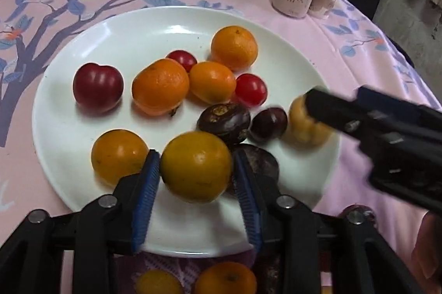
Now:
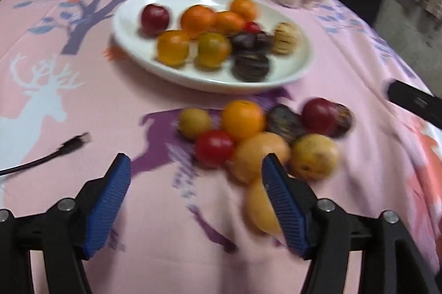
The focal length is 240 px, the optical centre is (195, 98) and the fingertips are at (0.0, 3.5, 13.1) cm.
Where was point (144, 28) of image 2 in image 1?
[81, 106]
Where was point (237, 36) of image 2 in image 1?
[226, 119]
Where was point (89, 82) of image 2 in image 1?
[20, 201]
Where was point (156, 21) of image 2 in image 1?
[99, 92]
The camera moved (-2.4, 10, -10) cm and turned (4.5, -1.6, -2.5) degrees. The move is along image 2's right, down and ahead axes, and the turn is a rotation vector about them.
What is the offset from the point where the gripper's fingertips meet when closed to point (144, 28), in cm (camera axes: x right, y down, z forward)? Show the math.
Match in image 1: (81, 106)
Lens distortion: large, but it mostly cancels out here
Without the rotation = (81, 106) rotated by (-4.5, 1.6, 2.5) degrees = (88, 120)
Parallax in y = 120 - 28 = 92 px
Pixels from centre = 120 - 98 = 22 px
Depth = (focal length · move down - pixels from centre · move ahead) / parallax = (240 · 10 - 22 · (-10)) / 92 = (2400 - (-220)) / 92 = 2620 / 92 = 28.5 cm
Right of the camera ≈ -6.4 cm
Down from the camera ≈ -8.7 cm
Offset = (right, down, depth) - fingertips = (-6.4, -8.7, 28.5) - (0.0, 3.5, 13.1) = (-6.4, -12.2, 15.4) cm
Between the fingers? no
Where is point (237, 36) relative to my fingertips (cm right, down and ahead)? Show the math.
Match in image 1: (226, 119)
Lens distortion: small
Without the rotation = (226, 119) rotated by (-4.5, 1.6, 2.5) degrees = (232, 140)
Parallax in y = 140 - 36 = 104 px
Pixels from centre = 140 - 98 = 42 px
Depth = (focal length · move down - pixels from centre · move ahead) / parallax = (240 · 10 - 42 · (-10)) / 104 = (2400 - (-420)) / 104 = 2820 / 104 = 27.1 cm
Right of the camera ≈ 4.9 cm
Down from the camera ≈ -7.3 cm
Offset = (right, down, depth) - fingertips = (4.9, -7.3, 27.1) - (0.0, 3.5, 13.1) = (4.9, -10.8, 14.0) cm
Between the fingers? no
